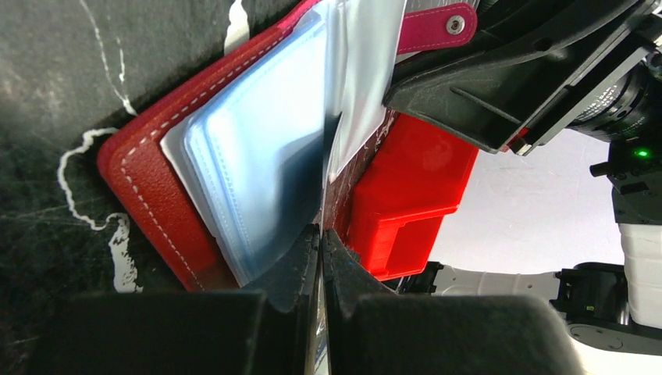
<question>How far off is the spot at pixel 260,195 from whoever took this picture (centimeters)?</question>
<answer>10.8cm</answer>
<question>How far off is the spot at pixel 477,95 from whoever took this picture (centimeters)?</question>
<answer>19.1cm</answer>
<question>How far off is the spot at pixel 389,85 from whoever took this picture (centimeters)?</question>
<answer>18.5cm</answer>
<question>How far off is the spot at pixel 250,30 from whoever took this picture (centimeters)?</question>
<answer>8.8cm</answer>
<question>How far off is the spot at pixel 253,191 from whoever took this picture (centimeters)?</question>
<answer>10.3cm</answer>
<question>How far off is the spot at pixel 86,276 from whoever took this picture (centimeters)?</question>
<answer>7.1cm</answer>
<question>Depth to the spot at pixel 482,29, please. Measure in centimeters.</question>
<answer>19.1cm</answer>
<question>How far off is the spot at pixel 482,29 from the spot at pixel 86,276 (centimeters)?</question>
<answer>21.6cm</answer>
